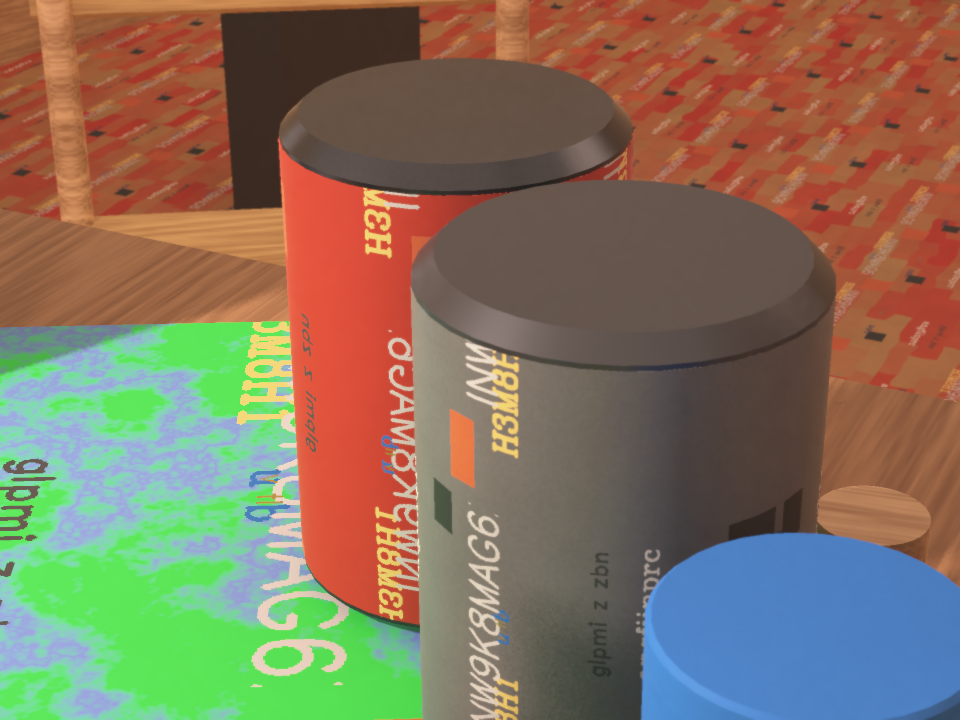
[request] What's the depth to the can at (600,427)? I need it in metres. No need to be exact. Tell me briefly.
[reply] 0.31 meters or so.
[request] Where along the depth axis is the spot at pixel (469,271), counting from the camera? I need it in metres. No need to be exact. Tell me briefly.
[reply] The depth is 0.33 meters.
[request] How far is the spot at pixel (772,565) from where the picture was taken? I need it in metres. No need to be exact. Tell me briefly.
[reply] I'd say 0.29 meters.
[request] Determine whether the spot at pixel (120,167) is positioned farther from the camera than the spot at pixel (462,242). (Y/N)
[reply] Y
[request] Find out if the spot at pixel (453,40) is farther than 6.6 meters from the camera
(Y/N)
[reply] N
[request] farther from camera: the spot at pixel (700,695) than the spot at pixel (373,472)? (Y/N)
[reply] N
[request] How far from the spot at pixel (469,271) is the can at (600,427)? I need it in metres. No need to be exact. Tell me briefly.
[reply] That's roughly 0.04 meters.
